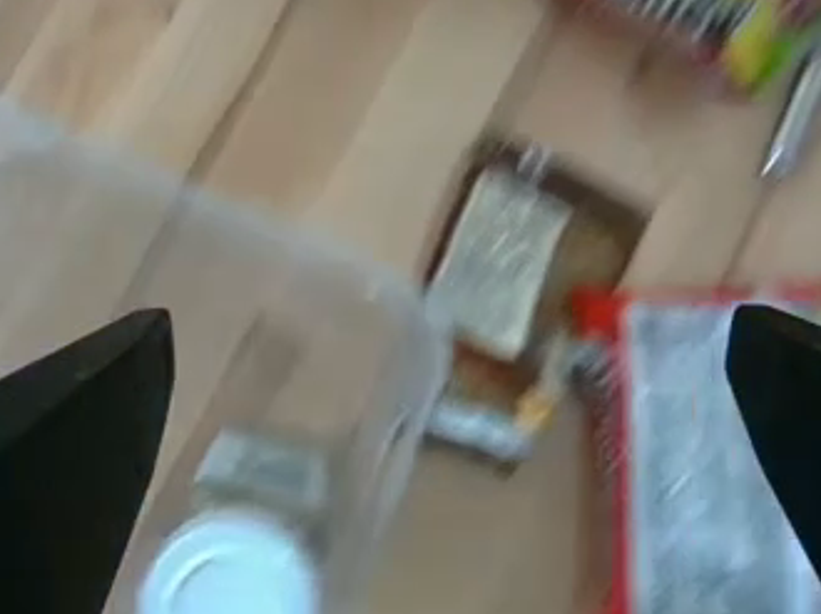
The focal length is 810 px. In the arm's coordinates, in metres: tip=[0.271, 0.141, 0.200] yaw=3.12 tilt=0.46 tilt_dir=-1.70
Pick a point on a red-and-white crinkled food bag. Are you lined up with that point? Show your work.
Red-and-white crinkled food bag: pixel (712, 575)
Where the gripper would land: (380, 304)
Offset right in the picture: about 0.115 m
Offset up in the picture: about -0.096 m
Picture right, in the arm's axes = (cos(yaw), sin(yaw)) = (cos(3.12), sin(3.12)) = (-1.000, 0.022)
Picture up, in the arm's axes = (-sin(yaw), cos(yaw)) = (-0.022, -1.000)
Move = offset right * picture right + offset up * picture up = 0.115 * (-1.000, 0.022) + (-0.096) * (-0.022, -1.000) = (-0.113, 0.099) m
Target = tip + move = (0.271, 0.141) + (-0.113, 0.099) = (0.158, 0.240) m
Distance to move = sqrt((-0.113)^2 + 0.099^2) = 0.150 m
Lined up (within 0.02 m)? 0.150 >= 0.02, so no
